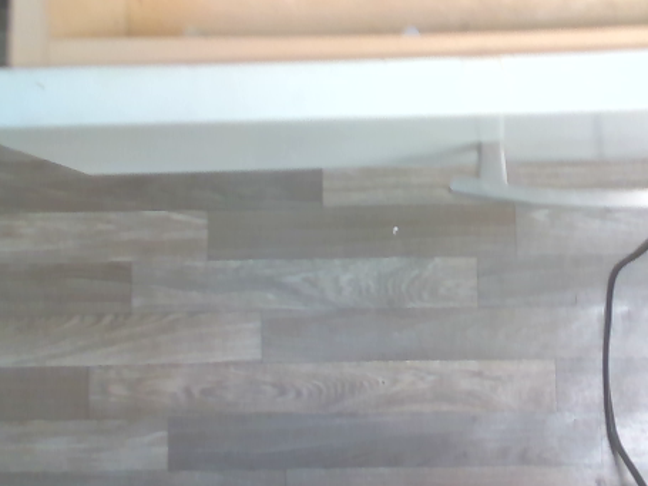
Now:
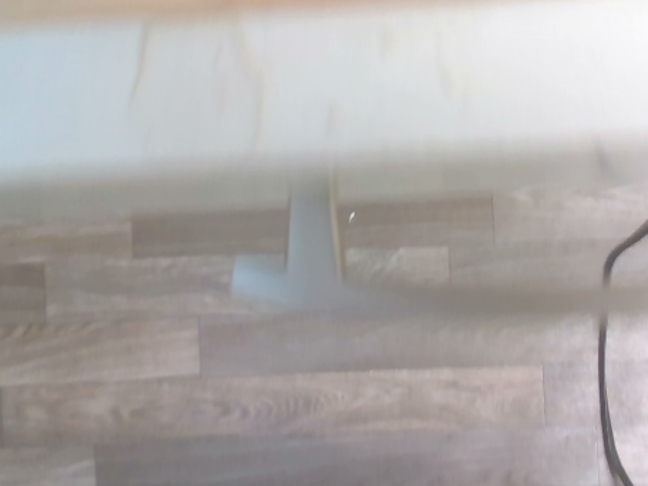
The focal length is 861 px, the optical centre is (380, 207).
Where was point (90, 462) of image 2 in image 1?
[163, 433]
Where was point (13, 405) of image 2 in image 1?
[99, 382]
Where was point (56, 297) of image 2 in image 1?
[140, 290]
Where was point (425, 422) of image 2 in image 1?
[453, 406]
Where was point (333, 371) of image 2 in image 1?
[376, 360]
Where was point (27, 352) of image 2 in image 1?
[114, 337]
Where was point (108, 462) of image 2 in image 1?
[180, 434]
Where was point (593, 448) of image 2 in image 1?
[597, 431]
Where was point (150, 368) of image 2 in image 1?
[218, 353]
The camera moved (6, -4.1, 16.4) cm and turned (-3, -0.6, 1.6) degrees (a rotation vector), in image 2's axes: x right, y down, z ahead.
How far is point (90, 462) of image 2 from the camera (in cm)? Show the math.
Same point in image 1: (163, 433)
Lens distortion: small
Corrected for the turn = (163, 433) rotated by (3, 0.6, -1.6) degrees = (181, 391)
Shift in x = 181 − 90 = 91 px
Pixels from centre = 181 − 380 = -199 px
Depth = (focal length × move right − pixels from centre × move ahead) ÷ shift = (861 × 6 − (-199) × 16.4) ÷ 91 = (5166 − (-3263.6)) ÷ 91 = 8429.6 ÷ 91 = 92.6 cm
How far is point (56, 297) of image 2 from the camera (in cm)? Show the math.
Same point in image 1: (140, 290)
Lens distortion: small
Corrected for the turn = (140, 290) rotated by (3, 0.6, -1.6) degrees = (152, 251)
Shift in x = 152 − 56 = 96 px
Pixels from centre = 152 − 380 = -228 px
Depth = (focal length × move right − pixels from centre × move ahead) ÷ shift = (861 × 6 − (-228) × 16.4) ÷ 96 = (5166 − (-3739.2)) ÷ 96 = 8905.2 ÷ 96 = 92.8 cm
